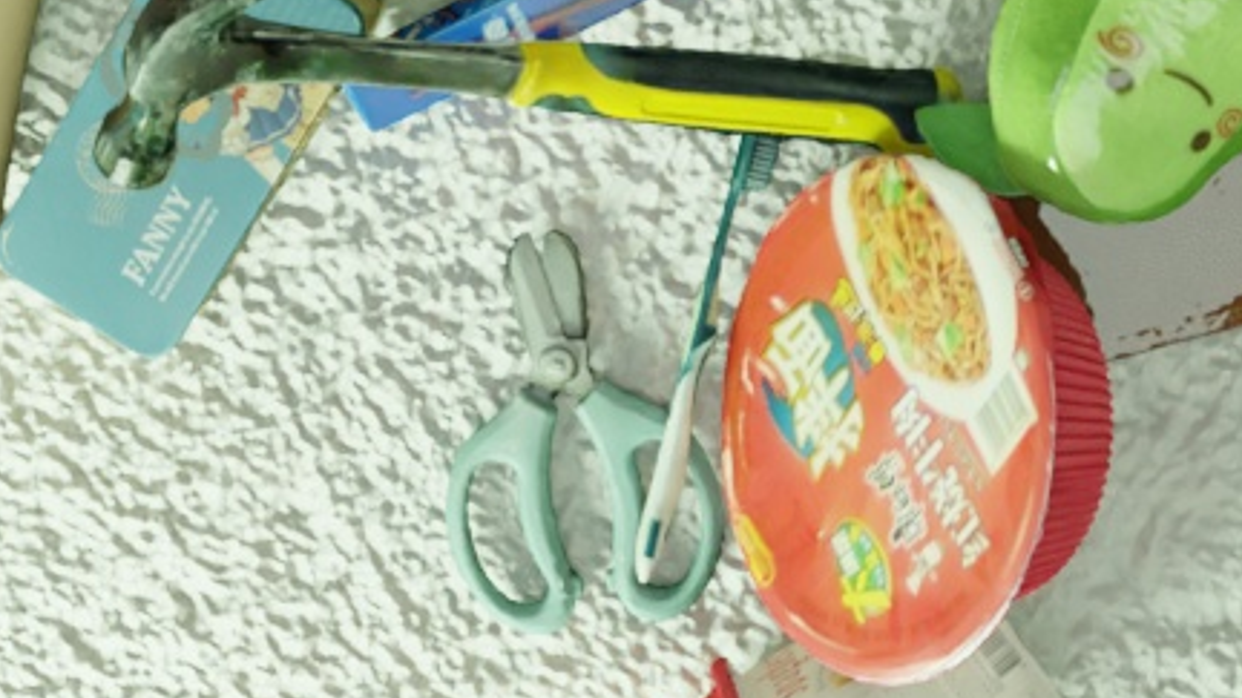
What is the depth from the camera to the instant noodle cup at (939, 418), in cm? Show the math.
Edge pixels: (912, 154), (912, 683)
True size across the line of sight ≈ 19.7 cm
Apparent size = 683 - 154 = 529 px
Focal length ≈ 2640 px
Distance from the camera = focal length * true size / apparent size = 2640 * 19.7 / 529 = 98.3 cm
